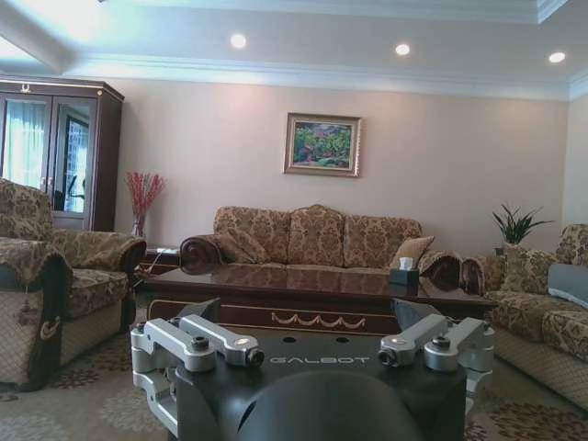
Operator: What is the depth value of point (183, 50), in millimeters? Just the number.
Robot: 3667
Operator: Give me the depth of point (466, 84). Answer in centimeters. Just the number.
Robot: 379.9
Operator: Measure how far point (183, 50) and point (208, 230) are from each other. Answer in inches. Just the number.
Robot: 73.3
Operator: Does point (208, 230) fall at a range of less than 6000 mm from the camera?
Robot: yes
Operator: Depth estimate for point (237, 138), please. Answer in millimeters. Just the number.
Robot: 3833
